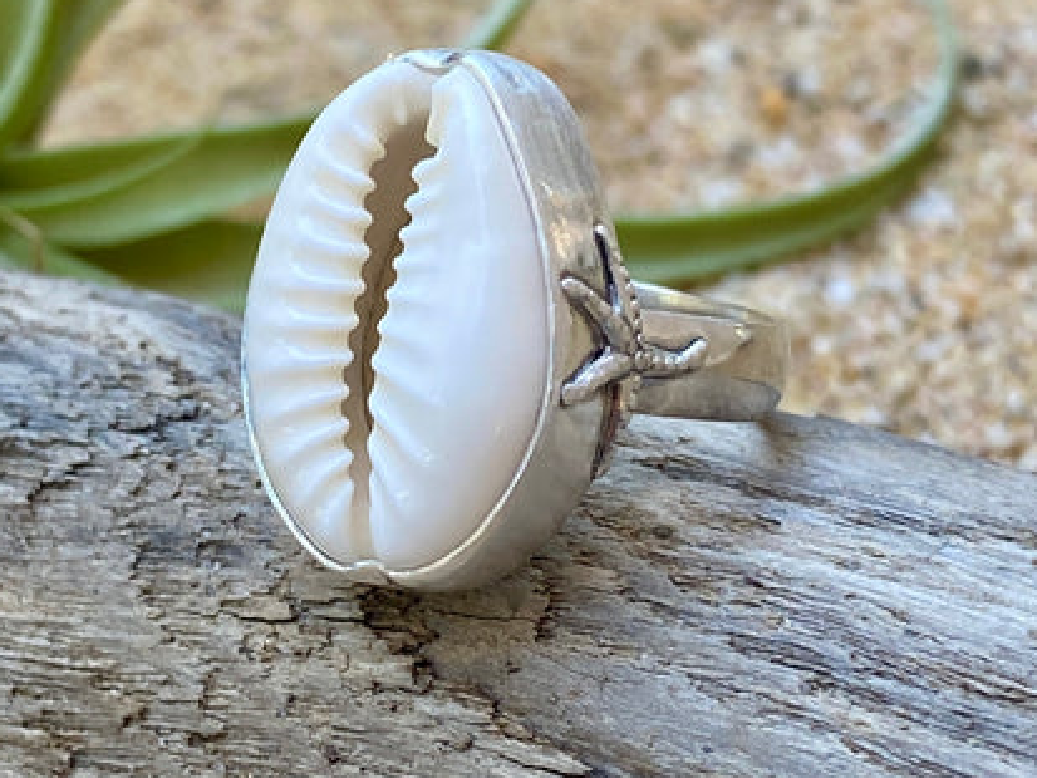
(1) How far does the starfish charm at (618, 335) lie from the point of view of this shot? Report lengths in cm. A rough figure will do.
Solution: Maybe 10 centimetres.
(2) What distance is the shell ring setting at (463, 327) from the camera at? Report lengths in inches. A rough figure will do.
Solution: It's about 4 inches away.
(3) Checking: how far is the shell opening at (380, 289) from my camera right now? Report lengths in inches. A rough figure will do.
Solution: I'd say 4 inches.
